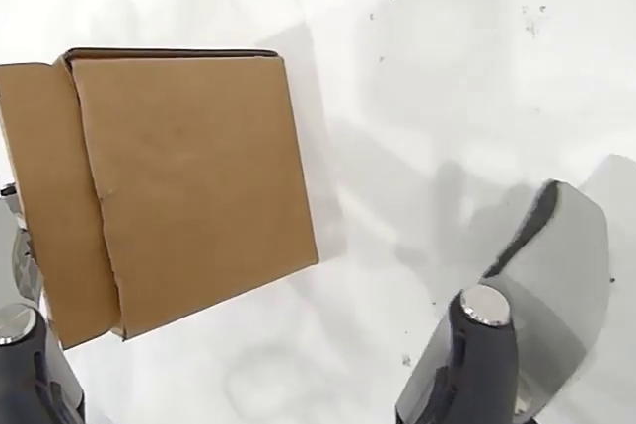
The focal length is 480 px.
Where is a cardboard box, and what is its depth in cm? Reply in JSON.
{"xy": [156, 166], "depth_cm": 14.4}
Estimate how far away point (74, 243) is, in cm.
13.3
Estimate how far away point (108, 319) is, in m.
0.14
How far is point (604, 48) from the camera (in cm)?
9.9
